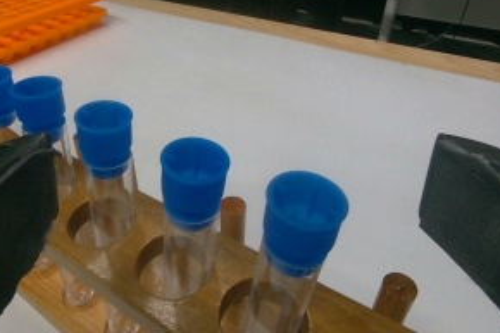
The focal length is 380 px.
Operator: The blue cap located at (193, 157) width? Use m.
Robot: 0.014
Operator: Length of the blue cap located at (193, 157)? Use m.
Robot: 0.023
